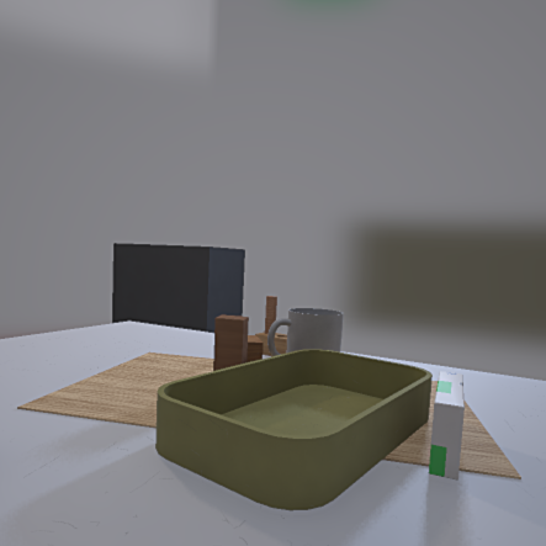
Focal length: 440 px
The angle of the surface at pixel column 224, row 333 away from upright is 0°.
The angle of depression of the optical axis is 2°.
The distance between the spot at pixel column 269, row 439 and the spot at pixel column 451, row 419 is 14.9 cm.
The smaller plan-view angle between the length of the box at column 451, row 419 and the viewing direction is 22°.
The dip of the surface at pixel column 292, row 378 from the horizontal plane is 90°.
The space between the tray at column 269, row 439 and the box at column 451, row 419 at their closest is 1.0 cm.
